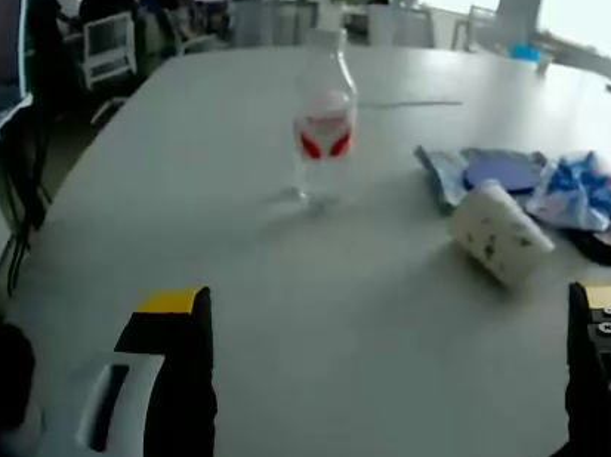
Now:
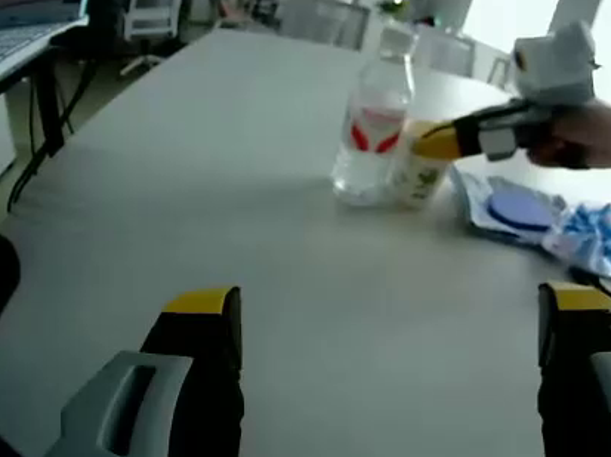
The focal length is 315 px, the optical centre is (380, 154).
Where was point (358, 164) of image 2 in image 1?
[315, 172]
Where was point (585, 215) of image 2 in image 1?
[567, 168]
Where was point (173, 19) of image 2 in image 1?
[130, 57]
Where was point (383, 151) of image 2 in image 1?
[337, 153]
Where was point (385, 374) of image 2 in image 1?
[378, 381]
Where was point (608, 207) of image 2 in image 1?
[591, 155]
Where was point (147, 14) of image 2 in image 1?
[103, 58]
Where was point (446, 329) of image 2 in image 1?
[434, 321]
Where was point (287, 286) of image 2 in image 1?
[268, 310]
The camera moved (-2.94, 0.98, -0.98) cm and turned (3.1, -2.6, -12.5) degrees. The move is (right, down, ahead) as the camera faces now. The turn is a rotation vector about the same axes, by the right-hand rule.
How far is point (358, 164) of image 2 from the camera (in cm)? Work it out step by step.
In image 1: (315, 172)
Lens distortion: small
With the camera's turn undone = (315, 172) rotated by (-3.1, 2.6, 12.5) degrees = (325, 176)
Parallax in x = 325 − 358 = -33 px
Pixels from centre = 325 − 380 = -55 px
Depth = (focal length × move right − pixels from centre × move ahead) / parallax = (315 × (-2.94) − (-55) × (-0.98)) / (-33) = (-926.1 − 53.9) / (-33) = -980 / (-33) = 29.7 cm
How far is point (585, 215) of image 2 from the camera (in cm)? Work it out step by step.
In image 1: (567, 168)
Lens distortion: too large to triangulate
Depth by eye ≈ 36.2 cm
